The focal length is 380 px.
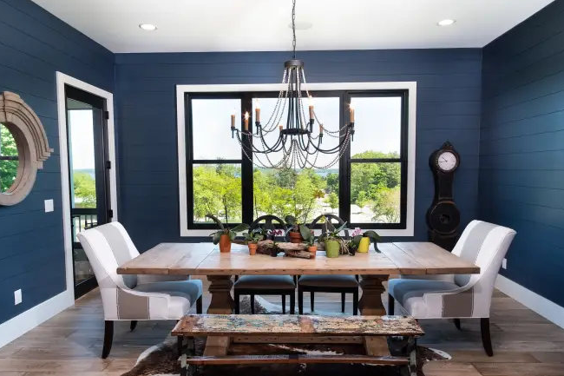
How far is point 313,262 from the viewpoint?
8.22ft

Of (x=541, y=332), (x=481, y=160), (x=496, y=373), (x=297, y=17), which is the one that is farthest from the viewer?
(x=481, y=160)

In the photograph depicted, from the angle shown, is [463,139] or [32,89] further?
[463,139]

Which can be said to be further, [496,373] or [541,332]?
[541,332]

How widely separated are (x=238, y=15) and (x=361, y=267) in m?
2.52

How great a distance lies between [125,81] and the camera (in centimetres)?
463

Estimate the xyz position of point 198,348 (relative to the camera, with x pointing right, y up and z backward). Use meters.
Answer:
(-0.61, -1.16, -2.75)

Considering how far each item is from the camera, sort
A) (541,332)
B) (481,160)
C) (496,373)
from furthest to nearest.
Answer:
(481,160)
(541,332)
(496,373)

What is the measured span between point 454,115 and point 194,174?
3.19 metres

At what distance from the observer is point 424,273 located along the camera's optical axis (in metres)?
2.34

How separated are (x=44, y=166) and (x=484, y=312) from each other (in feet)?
12.0

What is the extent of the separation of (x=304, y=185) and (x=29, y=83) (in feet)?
9.57

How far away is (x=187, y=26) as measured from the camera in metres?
3.78

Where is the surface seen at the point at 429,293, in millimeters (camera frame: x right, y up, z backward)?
(974, -697, -2504)

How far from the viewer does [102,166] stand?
4391 mm

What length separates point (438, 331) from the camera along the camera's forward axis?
3.01 meters

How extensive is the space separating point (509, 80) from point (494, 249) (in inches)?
90.6

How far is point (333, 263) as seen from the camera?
2463mm

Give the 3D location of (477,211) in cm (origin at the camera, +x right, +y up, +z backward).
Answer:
(234, -28, -456)

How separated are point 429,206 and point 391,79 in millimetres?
1566

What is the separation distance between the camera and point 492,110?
428 centimetres

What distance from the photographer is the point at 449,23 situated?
373 centimetres
